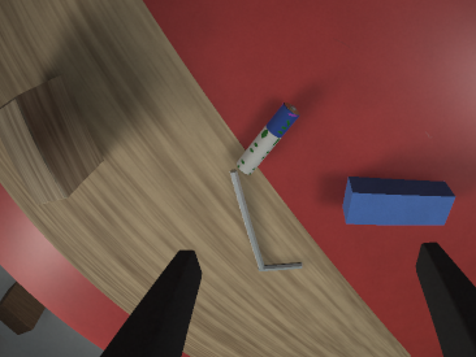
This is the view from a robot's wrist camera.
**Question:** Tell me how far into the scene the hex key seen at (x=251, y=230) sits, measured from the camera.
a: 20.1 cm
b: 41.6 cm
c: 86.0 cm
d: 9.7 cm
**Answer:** a

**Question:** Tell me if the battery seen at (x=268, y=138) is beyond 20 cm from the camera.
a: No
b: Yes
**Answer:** a

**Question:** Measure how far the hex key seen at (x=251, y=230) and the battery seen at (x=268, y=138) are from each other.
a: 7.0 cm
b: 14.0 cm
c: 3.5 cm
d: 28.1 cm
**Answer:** a

